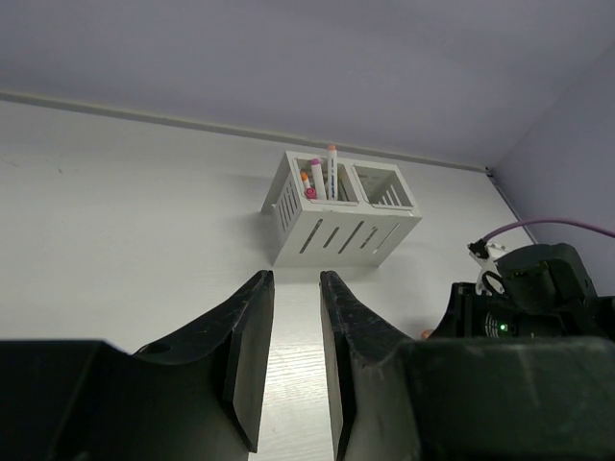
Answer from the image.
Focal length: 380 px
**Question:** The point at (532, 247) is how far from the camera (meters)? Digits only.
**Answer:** 0.396

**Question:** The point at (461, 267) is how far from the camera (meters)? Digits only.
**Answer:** 0.697

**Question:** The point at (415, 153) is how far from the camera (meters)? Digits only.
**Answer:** 0.924

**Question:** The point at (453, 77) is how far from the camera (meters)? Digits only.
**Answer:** 0.768

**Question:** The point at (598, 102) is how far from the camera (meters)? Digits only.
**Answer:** 0.792

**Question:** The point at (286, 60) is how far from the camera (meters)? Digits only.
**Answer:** 0.664

